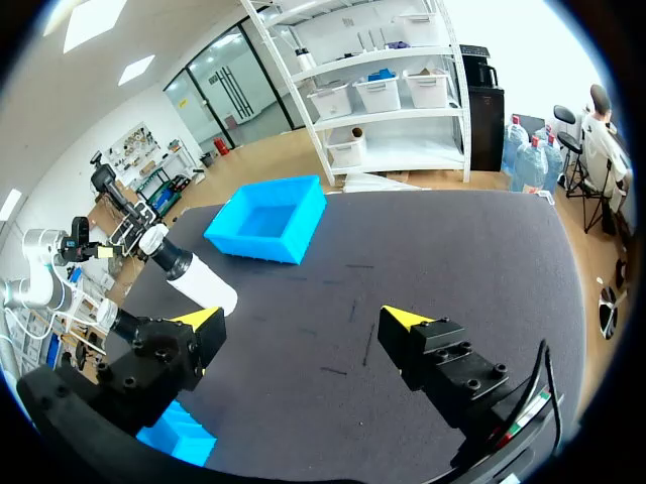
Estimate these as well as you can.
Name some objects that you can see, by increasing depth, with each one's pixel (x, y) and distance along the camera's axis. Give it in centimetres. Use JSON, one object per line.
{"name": "blue plastic bin", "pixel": [277, 220], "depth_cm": 48.0}
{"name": "white storage bin", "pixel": [427, 91], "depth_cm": 89.7}
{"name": "white metal shelf", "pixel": [408, 111], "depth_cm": 104.6}
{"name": "white storage bin", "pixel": [378, 95], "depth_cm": 104.7}
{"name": "white storage bin", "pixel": [332, 102], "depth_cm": 124.1}
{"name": "white metal shelf", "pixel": [397, 153], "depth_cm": 148.3}
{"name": "white storage bin", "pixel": [346, 150], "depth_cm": 148.3}

